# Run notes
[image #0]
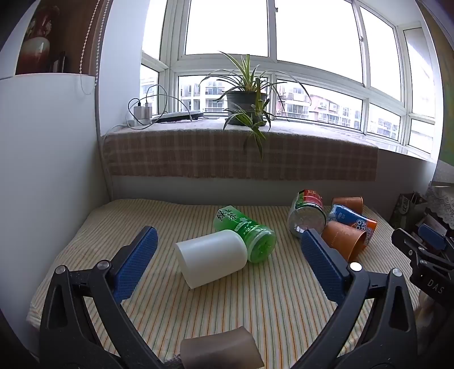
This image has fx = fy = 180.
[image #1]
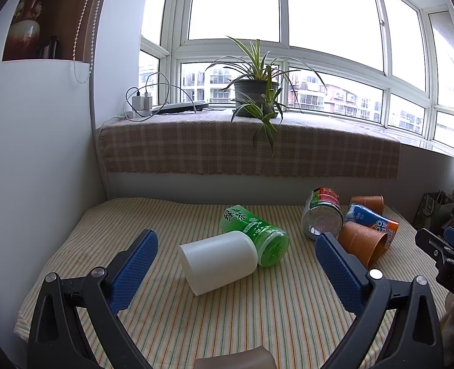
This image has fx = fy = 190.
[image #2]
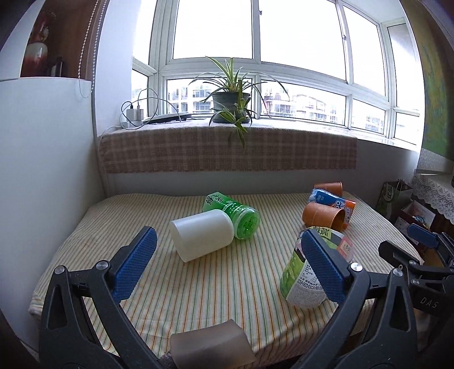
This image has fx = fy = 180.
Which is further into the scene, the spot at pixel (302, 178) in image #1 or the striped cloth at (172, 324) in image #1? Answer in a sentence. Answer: It would be the spot at pixel (302, 178) in image #1.
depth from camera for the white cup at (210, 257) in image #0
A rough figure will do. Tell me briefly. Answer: Approximately 0.21 m.
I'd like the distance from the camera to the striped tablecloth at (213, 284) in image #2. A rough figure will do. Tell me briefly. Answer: About 0.22 m from the camera.
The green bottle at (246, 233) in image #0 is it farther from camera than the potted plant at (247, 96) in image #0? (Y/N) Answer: N
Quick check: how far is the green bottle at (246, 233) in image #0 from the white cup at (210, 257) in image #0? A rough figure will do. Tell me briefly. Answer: About 0.08 m.
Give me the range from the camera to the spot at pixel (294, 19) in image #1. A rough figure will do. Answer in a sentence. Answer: It's 0.84 m away.
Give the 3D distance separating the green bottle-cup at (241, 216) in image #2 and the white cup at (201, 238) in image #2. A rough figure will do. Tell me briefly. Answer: About 0.08 m.
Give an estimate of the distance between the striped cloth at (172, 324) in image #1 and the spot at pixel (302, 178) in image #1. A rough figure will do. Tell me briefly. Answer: About 0.43 m, straight-line.
